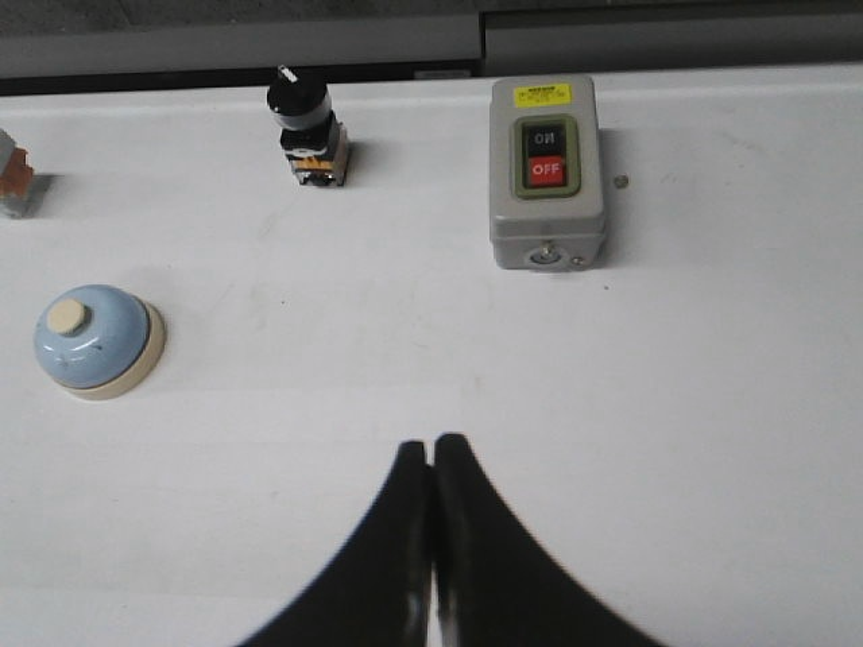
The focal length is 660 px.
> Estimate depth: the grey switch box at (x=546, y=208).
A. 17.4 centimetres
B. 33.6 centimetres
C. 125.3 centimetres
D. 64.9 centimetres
B. 33.6 centimetres
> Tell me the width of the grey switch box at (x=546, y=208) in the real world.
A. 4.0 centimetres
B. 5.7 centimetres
B. 5.7 centimetres
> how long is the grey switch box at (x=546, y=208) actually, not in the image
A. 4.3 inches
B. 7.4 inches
A. 4.3 inches
